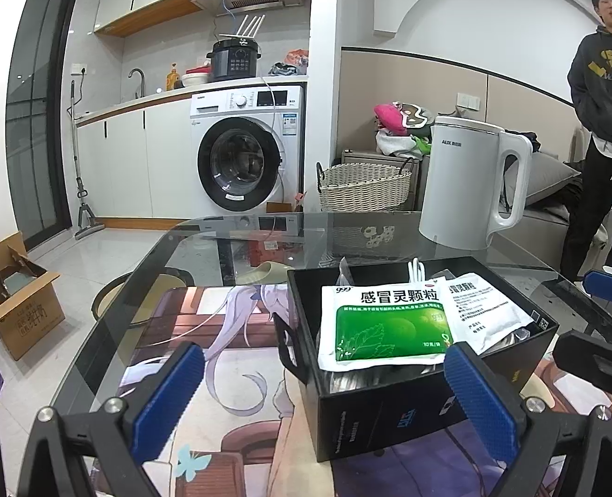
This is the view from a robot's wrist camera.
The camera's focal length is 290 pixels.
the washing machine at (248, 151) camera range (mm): 1429
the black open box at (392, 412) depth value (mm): 125
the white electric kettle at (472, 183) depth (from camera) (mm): 406
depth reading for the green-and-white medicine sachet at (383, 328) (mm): 153
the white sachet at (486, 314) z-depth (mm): 160
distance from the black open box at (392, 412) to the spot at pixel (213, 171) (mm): 1475
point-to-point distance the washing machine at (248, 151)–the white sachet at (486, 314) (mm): 1449
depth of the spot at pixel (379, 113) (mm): 1464
